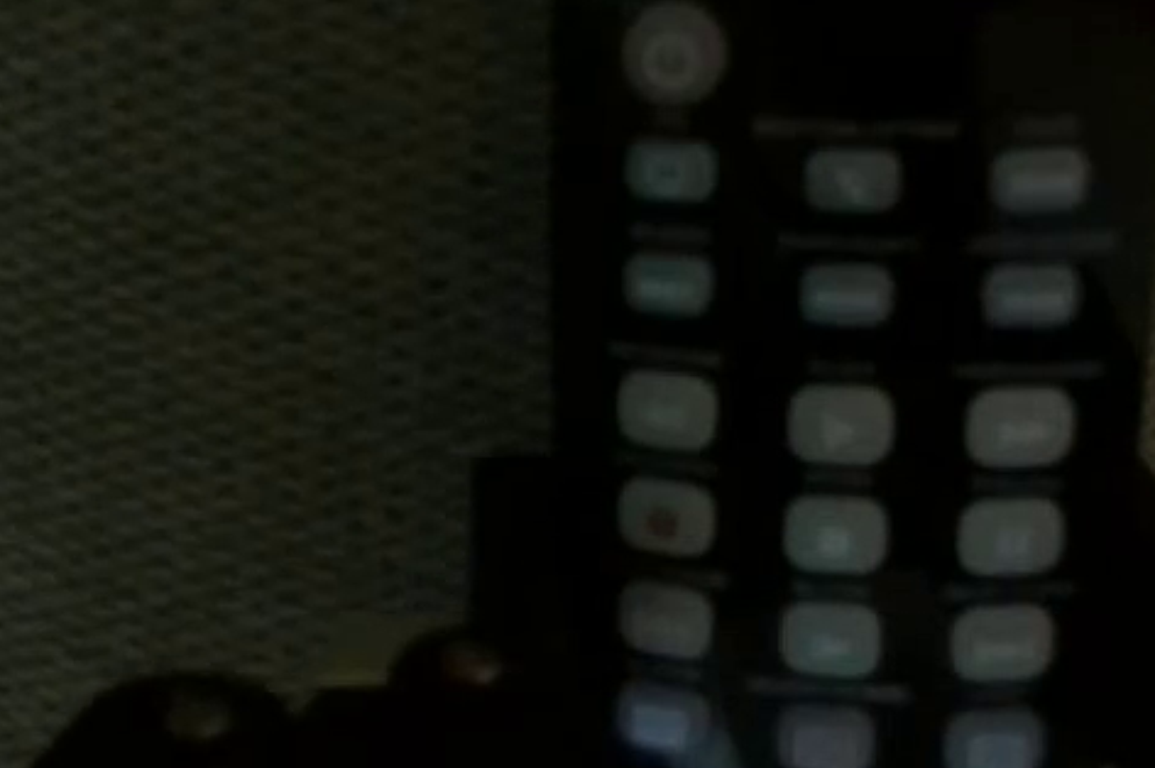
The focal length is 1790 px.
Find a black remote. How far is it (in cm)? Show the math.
Position in the image: (852, 355)
Opposite edges: (553, 361), (1141, 397)
Size in the image = √((1141 − 553)² + (397 − 361)²) = 589 px
Real size ≈ 4.9 cm
Distance from the camera = focal length × real size ÷ size in the image = 1790 × 4.9 ÷ 589 = 14.9 cm
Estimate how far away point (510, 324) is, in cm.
18.5
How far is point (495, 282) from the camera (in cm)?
18.3
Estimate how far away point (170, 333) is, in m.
0.19
